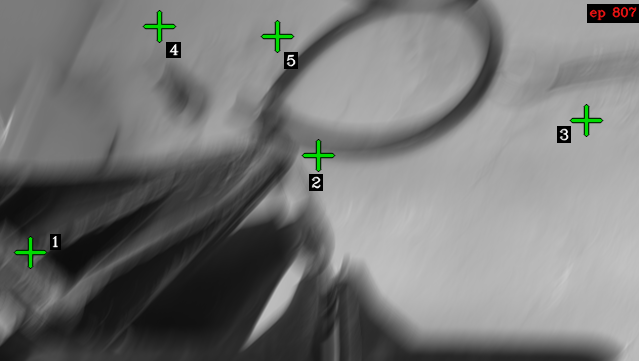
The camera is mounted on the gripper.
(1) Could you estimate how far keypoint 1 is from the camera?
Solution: 119 mm.
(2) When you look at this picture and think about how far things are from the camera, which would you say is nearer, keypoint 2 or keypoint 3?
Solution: Keypoint 3.
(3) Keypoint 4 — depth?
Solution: 629 mm.
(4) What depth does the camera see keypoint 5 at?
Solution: 513 mm.
